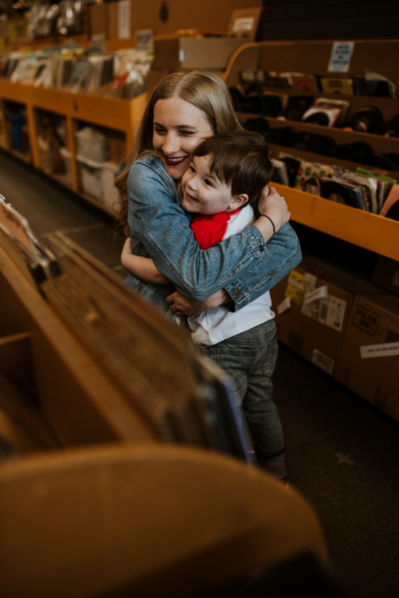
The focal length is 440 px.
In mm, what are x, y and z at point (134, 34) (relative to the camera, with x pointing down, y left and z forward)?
(-2665, 653, 4422)

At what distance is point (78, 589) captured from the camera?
1.46 ft

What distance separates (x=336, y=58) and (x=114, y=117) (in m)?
1.60

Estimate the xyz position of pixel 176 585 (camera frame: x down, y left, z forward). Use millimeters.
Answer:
(310, 25, 476)

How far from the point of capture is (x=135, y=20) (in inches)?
171

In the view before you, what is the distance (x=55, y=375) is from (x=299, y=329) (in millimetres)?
1605

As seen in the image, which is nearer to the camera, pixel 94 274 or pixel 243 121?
pixel 94 274

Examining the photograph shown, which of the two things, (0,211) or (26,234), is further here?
(0,211)

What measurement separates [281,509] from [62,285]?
1.41 ft

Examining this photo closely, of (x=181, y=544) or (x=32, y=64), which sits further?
(x=32, y=64)

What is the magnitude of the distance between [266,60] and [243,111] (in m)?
0.62

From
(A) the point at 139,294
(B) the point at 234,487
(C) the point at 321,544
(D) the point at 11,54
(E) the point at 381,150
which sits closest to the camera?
(B) the point at 234,487

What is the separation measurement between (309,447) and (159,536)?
1.34 metres

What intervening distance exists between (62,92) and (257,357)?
3748 millimetres

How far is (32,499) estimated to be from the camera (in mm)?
385

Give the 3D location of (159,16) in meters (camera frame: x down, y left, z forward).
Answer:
(-2.57, 0.36, 4.00)

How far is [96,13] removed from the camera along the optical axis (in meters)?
4.93

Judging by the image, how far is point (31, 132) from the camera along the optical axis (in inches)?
201

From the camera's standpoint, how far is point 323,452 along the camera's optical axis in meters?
1.63

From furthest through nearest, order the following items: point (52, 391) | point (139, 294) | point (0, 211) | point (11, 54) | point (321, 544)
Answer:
point (11, 54), point (139, 294), point (0, 211), point (52, 391), point (321, 544)

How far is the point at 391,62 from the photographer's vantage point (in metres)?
2.16

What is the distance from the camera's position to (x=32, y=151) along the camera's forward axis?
17.0ft

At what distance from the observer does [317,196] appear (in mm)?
1822
